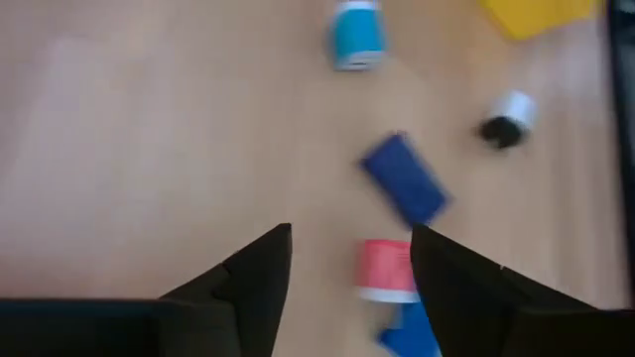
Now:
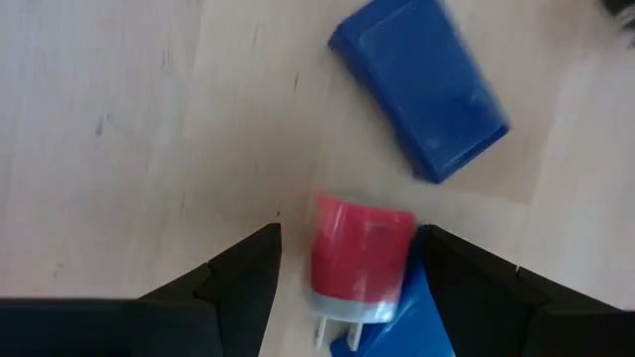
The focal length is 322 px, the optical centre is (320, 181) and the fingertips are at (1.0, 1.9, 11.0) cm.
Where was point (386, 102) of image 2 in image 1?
[389, 190]
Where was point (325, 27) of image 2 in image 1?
[349, 157]
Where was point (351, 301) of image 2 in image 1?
[386, 289]
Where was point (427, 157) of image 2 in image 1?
[414, 217]
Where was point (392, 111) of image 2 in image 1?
[392, 194]
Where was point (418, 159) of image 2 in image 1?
[409, 219]
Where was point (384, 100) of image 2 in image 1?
[388, 189]
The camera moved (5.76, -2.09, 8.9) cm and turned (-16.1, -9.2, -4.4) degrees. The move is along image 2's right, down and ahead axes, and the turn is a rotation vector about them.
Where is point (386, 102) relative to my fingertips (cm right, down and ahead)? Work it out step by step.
In image 1: (389, 190)
Lens distortion: small
Corrected for the turn = (389, 190) rotated by (16.1, 9.2, 4.4) degrees = (452, 104)
Disparity in x = 452 - 386 = 66 px
Pixels from centre = 452 - 320 = 132 px
Depth = (focal length · move right - pixels from centre · move ahead) / disparity = (322 · 5.76 - 132 · 8.9) / 66 = (1854.72 - 1174.8) / 66 = 679.92 / 66 = 10.3 cm
Right of the camera = (x - centre x) · depth / focal length = (386 - 320) · 10.3 / 322 = 2.1 cm
Down from the camera = (y - centre y) · depth / focal length = (102 - 181) · 10.3 / 322 = -2.5 cm
Offset = (right, down, depth) - fingertips = (2.1, -2.5, 10.3) - (1.0, 1.9, 11.0) = (1.1, -4.4, -0.7) cm
Is that point where the fingertips would close? no
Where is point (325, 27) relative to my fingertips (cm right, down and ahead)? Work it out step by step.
In image 1: (349, 157)
Lens distortion: small
Corrected for the turn = (349, 157) rotated by (16.1, 9.2, 4.4) degrees = (412, 64)
Disparity in x = 412 - 325 = 87 px
Pixels from centre = 412 - 320 = 92 px
Depth = (focal length · move right - pixels from centre · move ahead) / disparity = (322 · 5.76 - 92 · 8.9) / 87 = (1854.72 - 818.8) / 87 = 1035.92 / 87 = 11.9 cm
Right of the camera = (x - centre x) · depth / focal length = (325 - 320) · 11.9 / 322 = 0.2 cm
Down from the camera = (y - centre y) · depth / focal length = (27 - 181) · 11.9 / 322 = -5.7 cm
Offset = (right, down, depth) - fingertips = (0.2, -5.7, 11.9) - (1.0, 1.9, 11.0) = (-0.8, -7.6, 0.9) cm
Is that point where the fingertips would close? no
